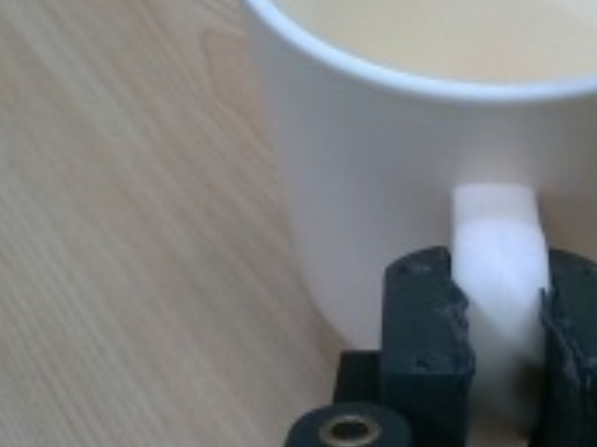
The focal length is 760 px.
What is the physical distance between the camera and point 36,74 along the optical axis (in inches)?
10.55

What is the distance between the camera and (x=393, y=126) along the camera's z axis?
0.088 meters

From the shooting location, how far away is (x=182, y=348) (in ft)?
0.628

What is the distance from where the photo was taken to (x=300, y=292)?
192 mm

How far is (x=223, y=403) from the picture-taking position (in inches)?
7.06

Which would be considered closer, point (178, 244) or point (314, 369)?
point (314, 369)

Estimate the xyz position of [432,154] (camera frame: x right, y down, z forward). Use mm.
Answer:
(16, -8, 88)

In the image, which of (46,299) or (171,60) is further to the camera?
(171,60)

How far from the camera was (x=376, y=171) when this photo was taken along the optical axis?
95 mm

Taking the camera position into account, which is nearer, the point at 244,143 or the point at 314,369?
the point at 314,369

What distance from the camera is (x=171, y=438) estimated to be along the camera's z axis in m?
0.178

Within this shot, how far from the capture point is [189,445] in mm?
175

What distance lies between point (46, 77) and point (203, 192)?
81mm

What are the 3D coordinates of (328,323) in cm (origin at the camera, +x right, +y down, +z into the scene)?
(0.8, 2.4, 18.2)

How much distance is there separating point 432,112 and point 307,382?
10.7 cm

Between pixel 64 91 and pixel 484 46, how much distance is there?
0.477ft

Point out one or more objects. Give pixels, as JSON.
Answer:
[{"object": "mug", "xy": [494, 74]}]

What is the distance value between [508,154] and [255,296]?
4.62 inches
